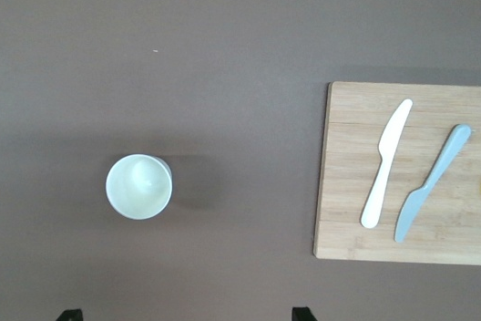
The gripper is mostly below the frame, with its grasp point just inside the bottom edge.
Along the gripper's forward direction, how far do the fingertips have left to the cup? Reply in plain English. The remaining forward travel before the fingers are even with the cup is 32.9 centimeters.
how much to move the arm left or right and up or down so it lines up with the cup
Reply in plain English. Before approaching the cup, the arm must first move 8.5 centimeters to the left and 2.3 centimeters up.
